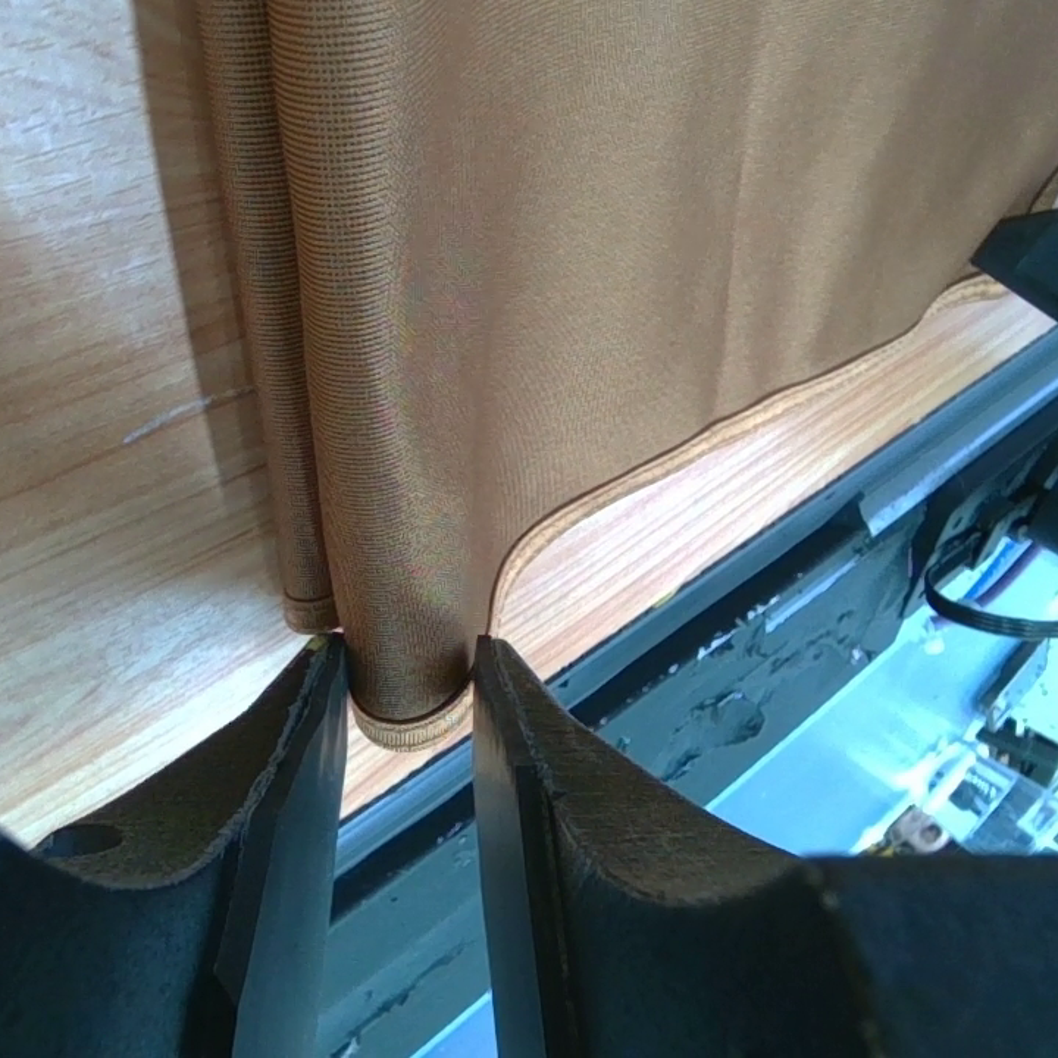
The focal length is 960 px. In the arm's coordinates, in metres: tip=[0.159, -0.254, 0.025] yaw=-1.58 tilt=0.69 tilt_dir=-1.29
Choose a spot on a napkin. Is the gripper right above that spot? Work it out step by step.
Napkin: at (607, 243)
Going straight down, the gripper lands at: (408, 659)
Gap right in the picture ≈ 0.054 m
Gap up in the picture ≈ 0.048 m
Picture right, in the arm's axes = (cos(yaw), sin(yaw)) = (cos(-1.58), sin(-1.58)) = (-0.009, -1.000)
Picture up, in the arm's axes = (-sin(yaw), cos(yaw)) = (1.000, -0.009)
Move = gap right × picture right + gap up × picture up = 0.054 × (-0.009, -1.000) + 0.048 × (1.000, -0.009) = (0.048, -0.054) m
New position = tip + move = (0.159, -0.254) + (0.048, -0.054) = (0.207, -0.308) m
Distance to move = √(0.048² + (-0.054)²) = 0.072 m
Lined up (within 0.02 m)? 0.072 ≥ 0.02, so no
